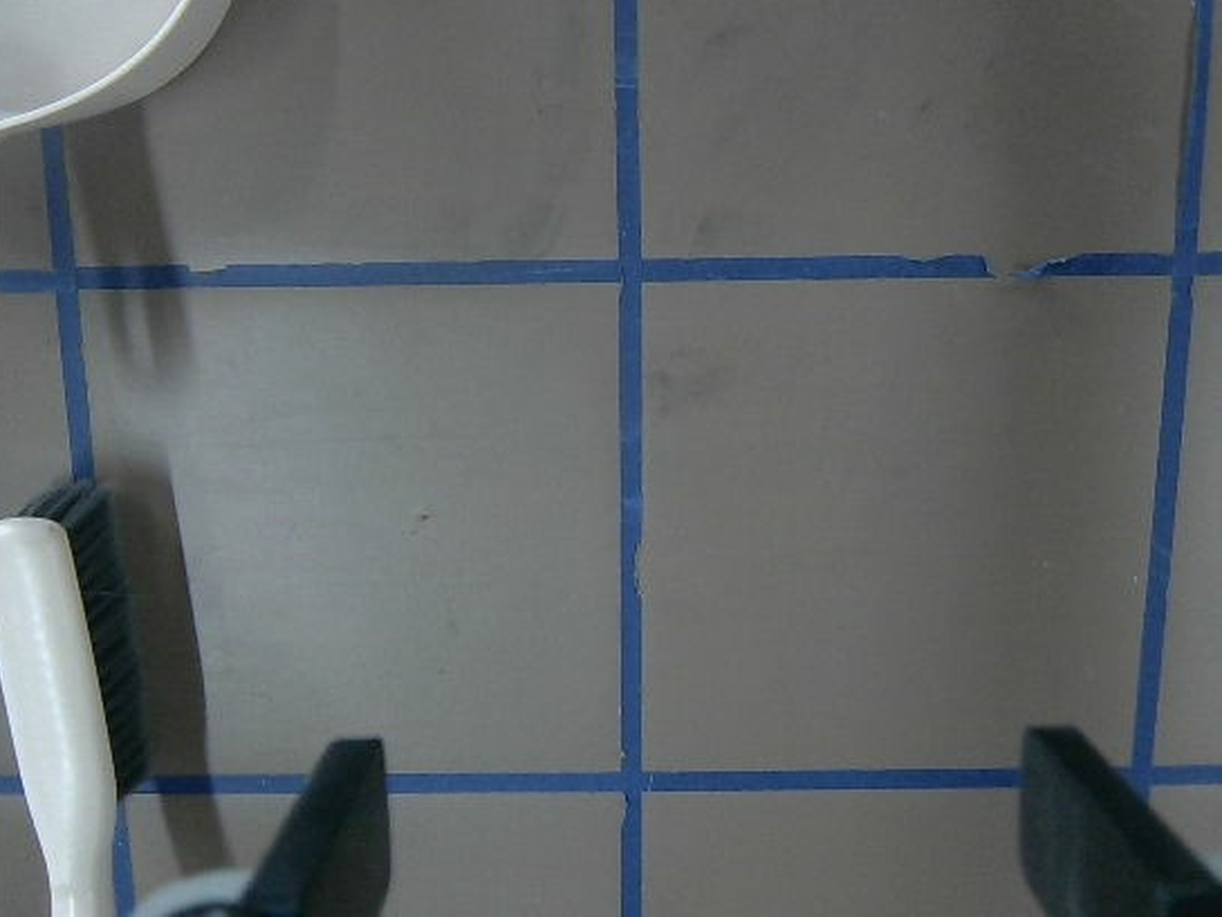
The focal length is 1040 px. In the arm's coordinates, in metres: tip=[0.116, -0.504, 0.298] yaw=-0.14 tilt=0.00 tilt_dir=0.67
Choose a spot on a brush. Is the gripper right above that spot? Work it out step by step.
Brush: pixel (50, 568)
Spot straight below the gripper: (653, 443)
Offset right in the image ≈ -0.245 m
Offset up in the image ≈ -0.037 m
Image right, in the arm's axes = (cos(yaw), sin(yaw)) = (cos(-0.14), sin(-0.14)) = (0.990, -0.140)
Image up, in the arm's axes = (-sin(yaw), cos(yaw)) = (0.140, 0.990)
Move = offset right * image right + offset up * image up = -0.245 * (0.990, -0.140) + (-0.037) * (0.140, 0.990) = (-0.248, -0.002) m
Target = tip + move = (0.116, -0.504) + (-0.248, -0.002) = (-0.132, -0.506) m
Distance to move = sqrt((-0.248)^2 + (-0.002)^2) = 0.248 m
Lined up (within 0.02 m)? 0.248 >= 0.02, so no
